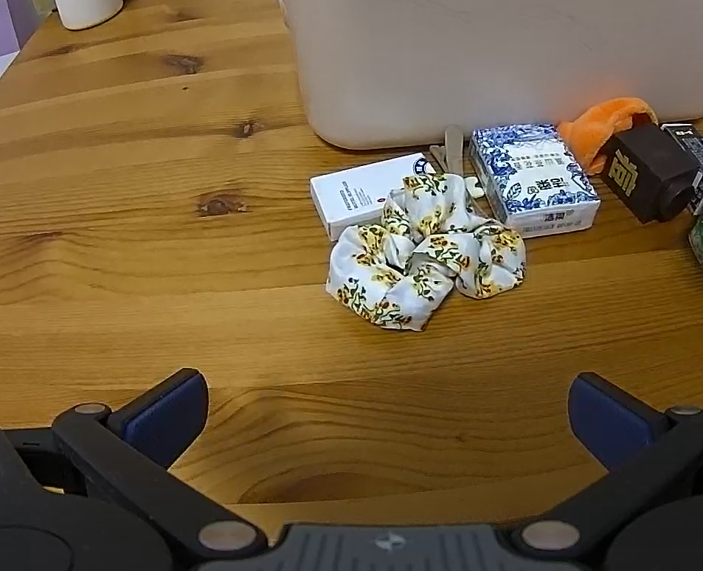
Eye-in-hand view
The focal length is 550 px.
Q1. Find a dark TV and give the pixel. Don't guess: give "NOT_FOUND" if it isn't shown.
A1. NOT_FOUND

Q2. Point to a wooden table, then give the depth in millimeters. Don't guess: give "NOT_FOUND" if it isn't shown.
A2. <94, 174>, 307 millimetres

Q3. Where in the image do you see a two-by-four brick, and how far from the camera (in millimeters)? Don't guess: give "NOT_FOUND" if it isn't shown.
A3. NOT_FOUND

